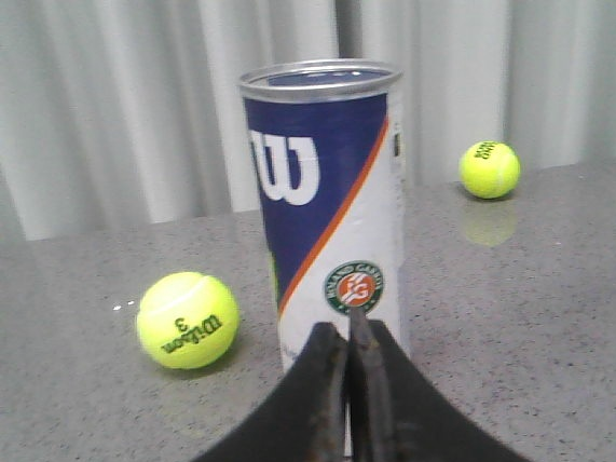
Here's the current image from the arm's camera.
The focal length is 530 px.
> Which is the closer of the two, the can at x=324, y=206 or the ball at x=188, y=320?
[A] the ball [B] the can
B
> how wide the ball at x=188, y=320 is?
[A] 20 mm [B] 68 mm [C] 37 mm
B
